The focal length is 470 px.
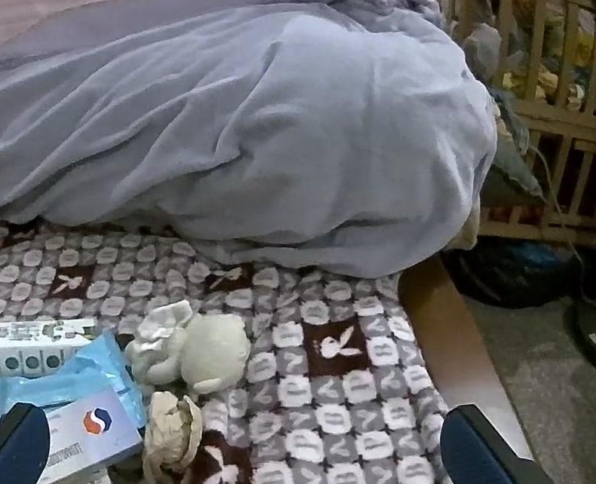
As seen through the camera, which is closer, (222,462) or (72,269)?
(222,462)

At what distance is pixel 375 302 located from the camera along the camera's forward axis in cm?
41.2

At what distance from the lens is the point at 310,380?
349mm

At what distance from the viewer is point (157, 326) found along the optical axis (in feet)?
1.169

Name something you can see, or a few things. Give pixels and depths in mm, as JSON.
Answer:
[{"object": "plush toy", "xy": [212, 350], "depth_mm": 318}, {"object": "white carton", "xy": [27, 347], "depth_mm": 316}, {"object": "blue-and-white box", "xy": [91, 433], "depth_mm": 250}, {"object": "wooden crib", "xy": [559, 82], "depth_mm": 891}, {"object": "blue wrapper", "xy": [65, 384], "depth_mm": 288}]

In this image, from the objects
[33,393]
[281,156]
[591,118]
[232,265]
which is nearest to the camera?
[33,393]

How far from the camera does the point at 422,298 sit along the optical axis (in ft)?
1.470

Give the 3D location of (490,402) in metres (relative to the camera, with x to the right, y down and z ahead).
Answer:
(0.158, 0.125, 0.336)

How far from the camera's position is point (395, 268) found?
420 millimetres

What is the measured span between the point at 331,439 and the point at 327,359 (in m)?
0.076

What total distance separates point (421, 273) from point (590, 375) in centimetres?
82.3

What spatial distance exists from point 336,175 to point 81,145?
263 mm

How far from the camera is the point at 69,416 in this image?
254 mm

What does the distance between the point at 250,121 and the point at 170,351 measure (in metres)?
0.203

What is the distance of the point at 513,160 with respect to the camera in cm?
51.4

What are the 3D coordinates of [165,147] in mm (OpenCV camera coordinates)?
(-122, -90, 417)

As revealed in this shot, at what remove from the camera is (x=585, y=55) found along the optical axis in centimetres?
85.5

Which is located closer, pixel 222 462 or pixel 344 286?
pixel 222 462
